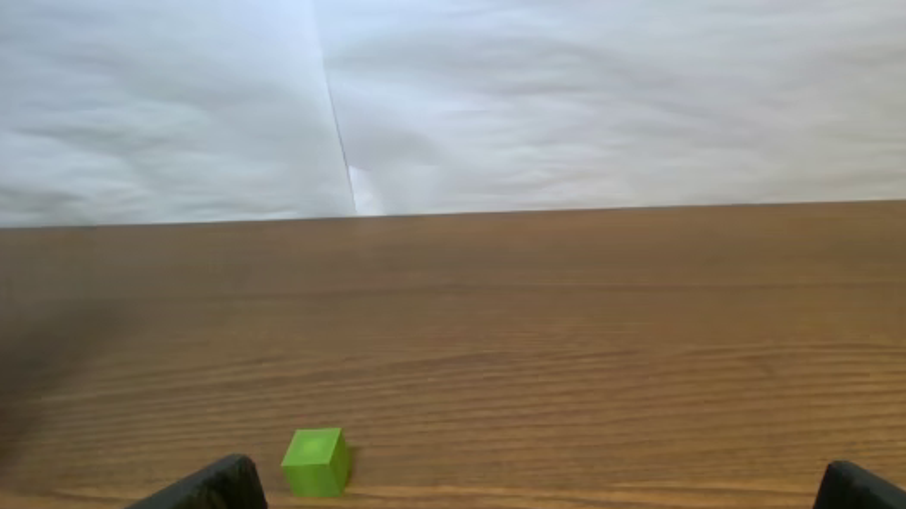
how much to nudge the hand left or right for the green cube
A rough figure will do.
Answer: left by 0.12 m
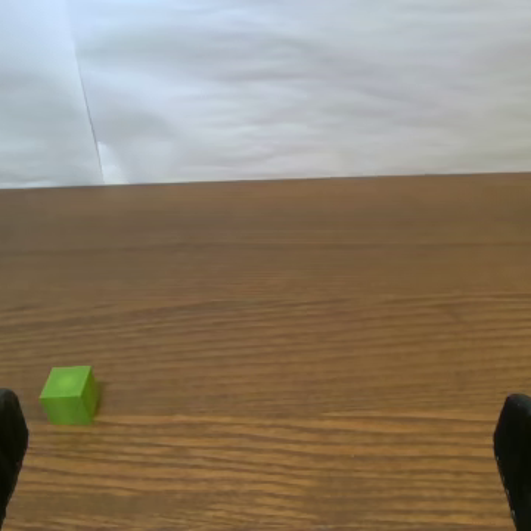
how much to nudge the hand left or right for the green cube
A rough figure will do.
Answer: left by 0.12 m
